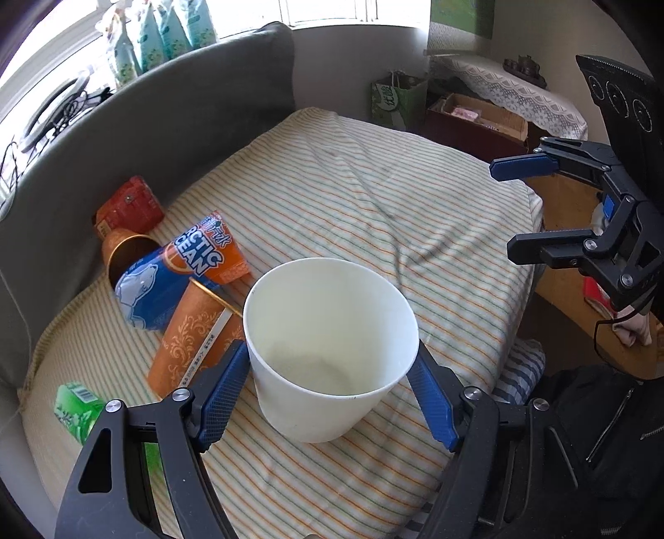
Let me know the depth of the white cup at pixel (328, 353). Give it in meters. Roughly is fine. Number only.
Answer:
0.15
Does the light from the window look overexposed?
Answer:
Yes, it's washed out to white.
From where the camera stands, is the striped cushion at pixel (373, 198) or the spot at (191, 249) closer?
Answer:
spot at (191, 249)
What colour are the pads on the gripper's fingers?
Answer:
The pads on the gripper's fingers are blue.
How far back from the spot at (394, 268) is the spot at (281, 115) along the optical axis? Give it in meters. Roughly is fine. Number only.
Answer:
0.22
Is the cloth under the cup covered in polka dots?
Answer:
No, it has stripes.
